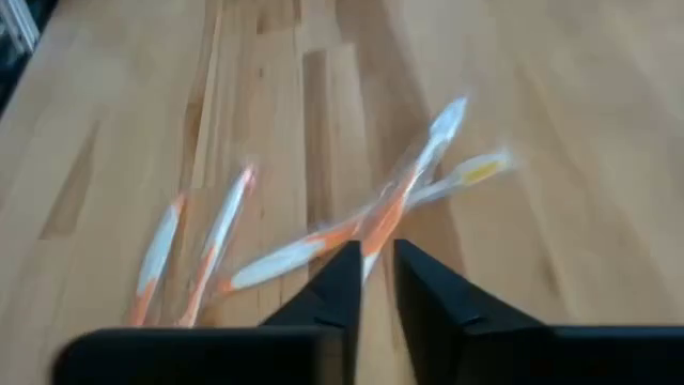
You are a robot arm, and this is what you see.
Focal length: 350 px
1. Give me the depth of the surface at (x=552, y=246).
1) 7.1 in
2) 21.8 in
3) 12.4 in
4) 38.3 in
1
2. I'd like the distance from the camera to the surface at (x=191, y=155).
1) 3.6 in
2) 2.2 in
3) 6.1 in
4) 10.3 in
4
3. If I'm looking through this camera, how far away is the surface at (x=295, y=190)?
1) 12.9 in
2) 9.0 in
2
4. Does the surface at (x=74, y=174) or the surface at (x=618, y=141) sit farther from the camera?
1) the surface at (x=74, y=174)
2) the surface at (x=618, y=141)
1
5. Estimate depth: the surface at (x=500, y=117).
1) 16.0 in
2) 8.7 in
2
